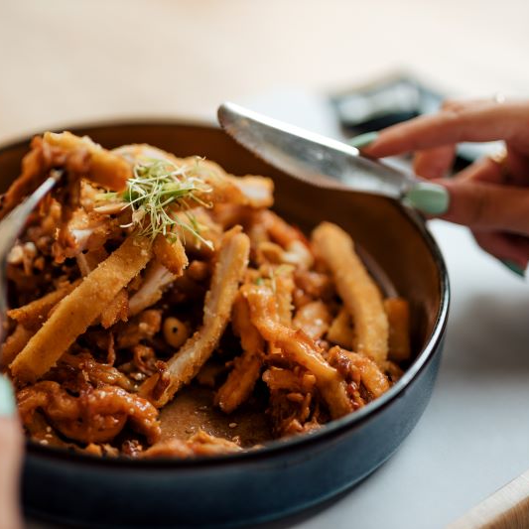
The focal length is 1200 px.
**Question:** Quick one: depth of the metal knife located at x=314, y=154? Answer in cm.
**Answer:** roughly 49.5 centimeters

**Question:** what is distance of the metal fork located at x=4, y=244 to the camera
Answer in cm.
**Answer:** roughly 40.4 centimeters

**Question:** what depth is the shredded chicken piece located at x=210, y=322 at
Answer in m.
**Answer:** roughly 0.472 meters

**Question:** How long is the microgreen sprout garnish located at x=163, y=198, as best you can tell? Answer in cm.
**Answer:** roughly 4.4 centimeters

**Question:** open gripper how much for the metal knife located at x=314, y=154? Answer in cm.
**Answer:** roughly 1.9 centimeters

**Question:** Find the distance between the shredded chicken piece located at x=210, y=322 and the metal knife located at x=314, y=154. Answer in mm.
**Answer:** roughly 83 millimeters

